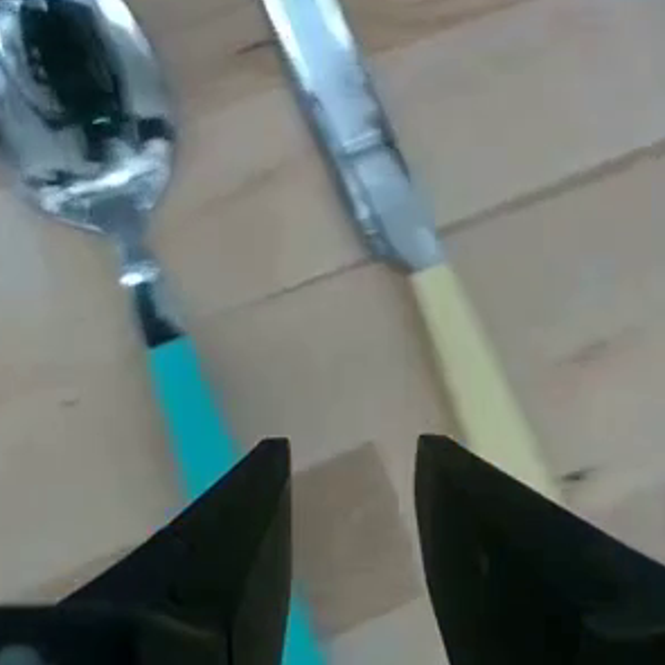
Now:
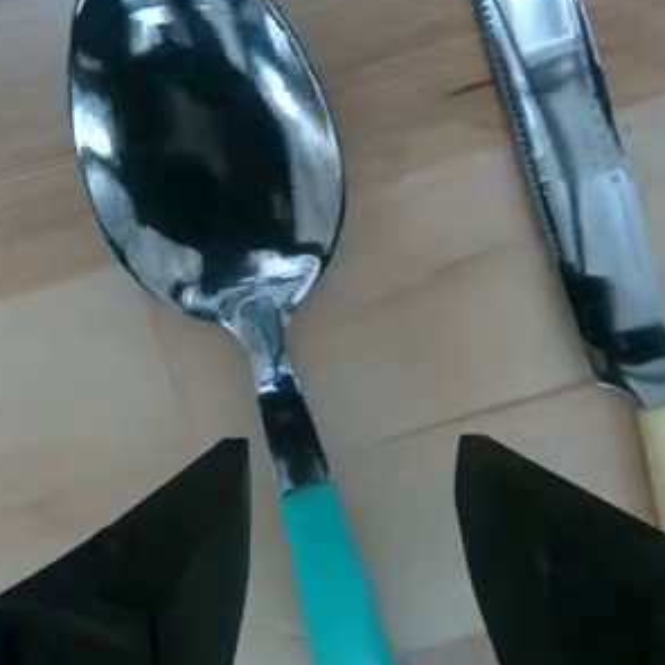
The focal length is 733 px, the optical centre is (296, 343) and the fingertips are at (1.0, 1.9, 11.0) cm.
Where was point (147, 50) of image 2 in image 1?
[21, 23]
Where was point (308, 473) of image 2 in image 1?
[167, 331]
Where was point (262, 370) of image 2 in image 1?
[129, 263]
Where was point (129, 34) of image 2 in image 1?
[5, 11]
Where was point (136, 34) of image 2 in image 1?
[10, 11]
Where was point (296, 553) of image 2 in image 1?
[163, 394]
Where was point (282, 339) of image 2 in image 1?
[141, 238]
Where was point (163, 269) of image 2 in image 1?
[47, 187]
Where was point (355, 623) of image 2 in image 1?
[213, 446]
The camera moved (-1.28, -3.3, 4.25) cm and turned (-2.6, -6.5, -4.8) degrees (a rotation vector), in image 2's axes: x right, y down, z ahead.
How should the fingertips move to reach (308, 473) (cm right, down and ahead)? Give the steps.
In image 1: (167, 331)
Lens distortion: small
Corrected for the turn = (167, 331) rotated by (2.6, 6.5, 4.8) degrees = (254, 291)
Disparity in y = 291 - 473 = -182 px
Pixels from centre = 291 - 343 = -52 px
Depth = (focal length × move down - pixels from centre × move ahead) / disparity = (733 × (-3.3) - (-52) × 4.25) / (-182) = (-2418.9 - (-221)) / (-182) = -2197.9 / (-182) = 12.1 cm
Right of the camera = (x - centre x) × depth / focal length = (308 - 296) × 12.1 / 733 = 0.2 cm
Down from the camera = (y - centre y) × depth / focal length = (473 - 343) × 12.1 / 733 = 2.1 cm
From the fingertips = (right, down, depth) - fingertips = (0.2, 2.1, 12.1) - (1.0, 1.9, 11.0) = (-0.8, 0.2, 1.1) cm
Would closing now pinch that exact spot? maybe
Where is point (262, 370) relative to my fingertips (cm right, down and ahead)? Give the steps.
In image 1: (129, 263)
Lens distortion: small
Corrected for the turn = (129, 263) rotated by (2.6, 6.5, 4.8) degrees = (222, 221)
Disparity in y = 221 - 370 = -149 px
Pixels from centre = 221 - 343 = -122 px
Depth = (focal length × move down - pixels from centre × move ahead) / disparity = (733 × (-3.3) - (-122) × 4.25) / (-149) = (-2418.9 - (-518.5)) / (-149) = -1900.4 / (-149) = 12.8 cm
Right of the camera = (x - centre x) × depth / focal length = (262 - 296) × 12.8 / 733 = -0.6 cm
Down from the camera = (y - centre y) × depth / focal length = (370 - 343) × 12.8 / 733 = 0.5 cm
From the fingertips = (right, down, depth) - fingertips = (-0.6, 0.5, 12.8) - (1.0, 1.9, 11.0) = (-1.6, -1.4, 1.8) cm
Would closing now pinch that exact spot? no
